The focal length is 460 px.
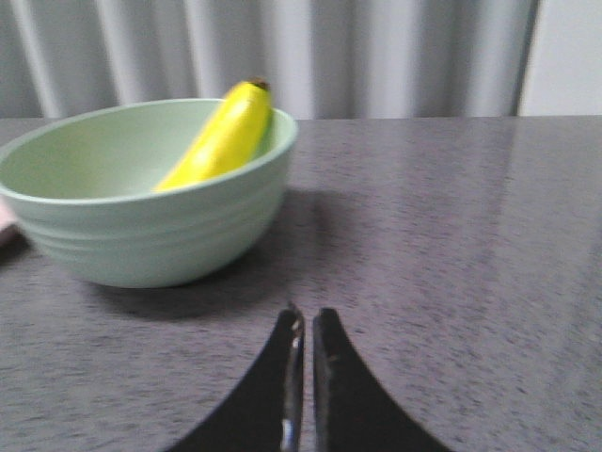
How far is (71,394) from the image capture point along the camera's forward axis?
243 millimetres

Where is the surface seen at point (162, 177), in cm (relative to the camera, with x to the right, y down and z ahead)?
(-12.6, -3.4, 40.8)

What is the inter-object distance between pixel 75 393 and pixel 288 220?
0.678 ft

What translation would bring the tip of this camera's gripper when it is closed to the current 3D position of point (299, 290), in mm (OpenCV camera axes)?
(-4, 18, 192)

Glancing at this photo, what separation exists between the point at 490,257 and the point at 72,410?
0.276 meters

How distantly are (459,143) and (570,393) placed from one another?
0.356 metres

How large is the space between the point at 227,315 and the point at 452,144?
35.9 cm

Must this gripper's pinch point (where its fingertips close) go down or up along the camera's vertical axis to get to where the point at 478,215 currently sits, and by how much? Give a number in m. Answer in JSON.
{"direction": "up", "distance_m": 0.033}

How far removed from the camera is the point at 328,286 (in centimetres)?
31.2

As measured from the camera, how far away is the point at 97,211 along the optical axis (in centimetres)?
23.6

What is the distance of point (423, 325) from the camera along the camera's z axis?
0.275m

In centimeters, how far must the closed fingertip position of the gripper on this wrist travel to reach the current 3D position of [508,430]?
14.7

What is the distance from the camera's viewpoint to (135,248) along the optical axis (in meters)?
0.255

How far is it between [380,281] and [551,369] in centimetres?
11.2

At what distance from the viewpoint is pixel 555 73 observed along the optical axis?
0.577 m

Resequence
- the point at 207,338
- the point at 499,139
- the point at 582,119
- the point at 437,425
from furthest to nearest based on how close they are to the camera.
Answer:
the point at 582,119
the point at 499,139
the point at 207,338
the point at 437,425

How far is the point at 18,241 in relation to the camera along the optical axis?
39.0cm

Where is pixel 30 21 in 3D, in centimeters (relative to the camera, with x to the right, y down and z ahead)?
(-39.4, -28.0, 66.6)

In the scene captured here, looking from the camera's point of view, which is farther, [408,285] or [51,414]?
[408,285]

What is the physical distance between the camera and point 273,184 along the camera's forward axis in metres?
0.284

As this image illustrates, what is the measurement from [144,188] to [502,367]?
308 millimetres

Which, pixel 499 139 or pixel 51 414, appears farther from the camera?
pixel 499 139

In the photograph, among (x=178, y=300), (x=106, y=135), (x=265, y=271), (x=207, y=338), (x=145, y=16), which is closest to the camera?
(x=207, y=338)

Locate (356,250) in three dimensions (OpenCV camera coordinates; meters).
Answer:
(0.040, 0.026, 0.349)

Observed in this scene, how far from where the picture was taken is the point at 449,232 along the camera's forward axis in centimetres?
36.6

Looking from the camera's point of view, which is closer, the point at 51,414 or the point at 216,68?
the point at 51,414

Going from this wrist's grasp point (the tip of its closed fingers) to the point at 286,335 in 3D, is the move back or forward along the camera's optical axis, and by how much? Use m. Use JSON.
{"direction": "back", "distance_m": 0.020}
